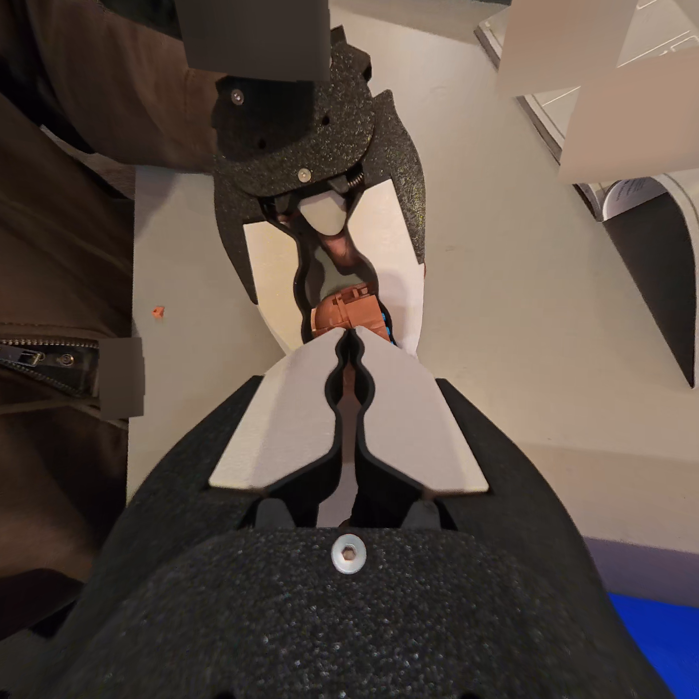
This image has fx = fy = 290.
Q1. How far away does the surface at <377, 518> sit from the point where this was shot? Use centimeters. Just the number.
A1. 21.2

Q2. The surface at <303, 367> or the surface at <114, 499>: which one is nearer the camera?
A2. surface at <303, 367>

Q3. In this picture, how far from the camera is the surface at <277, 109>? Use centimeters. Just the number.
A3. 12.7

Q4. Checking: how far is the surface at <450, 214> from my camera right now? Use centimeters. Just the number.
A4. 23.2

